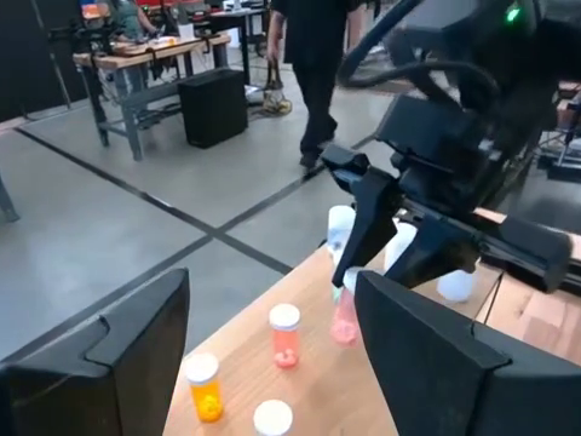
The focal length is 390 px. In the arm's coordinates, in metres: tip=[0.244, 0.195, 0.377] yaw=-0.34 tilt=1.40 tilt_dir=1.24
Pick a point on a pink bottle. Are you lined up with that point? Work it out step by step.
Pink bottle: at (283, 334)
Where the gripper would land if lowered vertically: below the picture
Gap right in the picture ≈ 0.008 m
Gap up in the picture ≈ 0.168 m
Picture right, in the arm's axes = (cos(yaw), sin(yaw)) = (cos(-0.34), sin(-0.34)) = (0.943, -0.333)
Picture up, in the arm's axes = (-sin(yaw), cos(yaw)) = (0.333, 0.943)
Move = gap right × picture right + gap up × picture up = 0.008 × (0.943, -0.333) + 0.168 × (0.333, 0.943) = (0.063, 0.156) m
Target = tip + move = (0.244, 0.195) + (0.063, 0.156) = (0.307, 0.351) m
Distance to move = √(0.063² + 0.156²) = 0.168 m
Lined up (within 0.02 m)? 0.168 ≥ 0.02, so no
